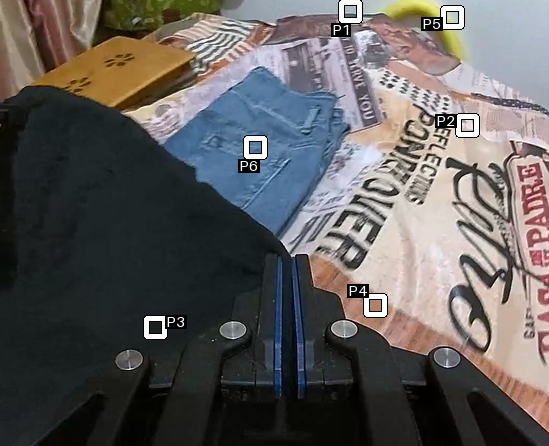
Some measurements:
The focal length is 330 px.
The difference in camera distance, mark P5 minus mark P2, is 56 cm.
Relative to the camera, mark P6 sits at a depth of 41 cm.
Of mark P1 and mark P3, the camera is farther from mark P1.
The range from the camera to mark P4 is 26 cm.
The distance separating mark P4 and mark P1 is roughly 138 cm.
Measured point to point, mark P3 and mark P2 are 49 cm apart.
